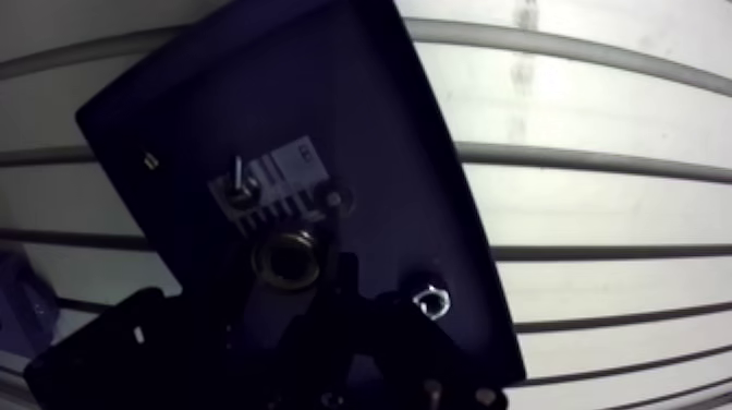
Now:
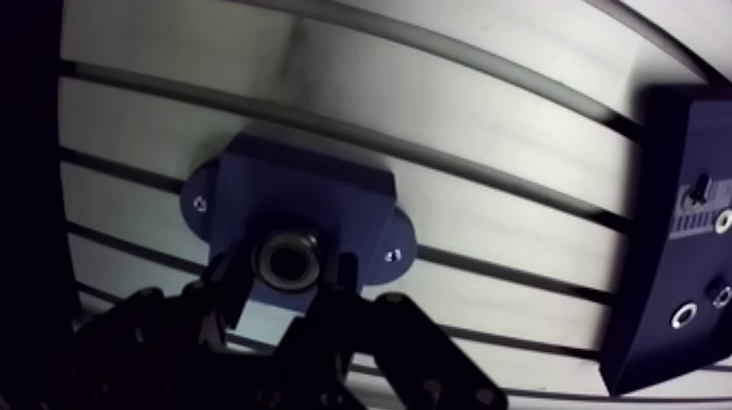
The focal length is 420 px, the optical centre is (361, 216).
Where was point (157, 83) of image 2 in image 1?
out of view
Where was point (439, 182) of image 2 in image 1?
[37, 251]
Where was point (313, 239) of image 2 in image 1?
moved
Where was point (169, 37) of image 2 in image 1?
out of view
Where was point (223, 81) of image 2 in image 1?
out of view
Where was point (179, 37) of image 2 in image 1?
out of view
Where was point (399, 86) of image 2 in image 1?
out of view
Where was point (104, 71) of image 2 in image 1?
out of view
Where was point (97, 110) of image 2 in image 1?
out of view
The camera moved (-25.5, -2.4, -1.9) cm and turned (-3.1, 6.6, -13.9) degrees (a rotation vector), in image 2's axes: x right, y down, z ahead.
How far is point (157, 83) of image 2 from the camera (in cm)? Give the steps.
Match in image 1: out of view, so can't triangulate
Depth ≈ 17.7 cm
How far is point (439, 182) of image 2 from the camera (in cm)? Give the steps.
Match in image 1: (37, 251)
Lens distortion: too large to triangulate
Depth ≈ 19.4 cm
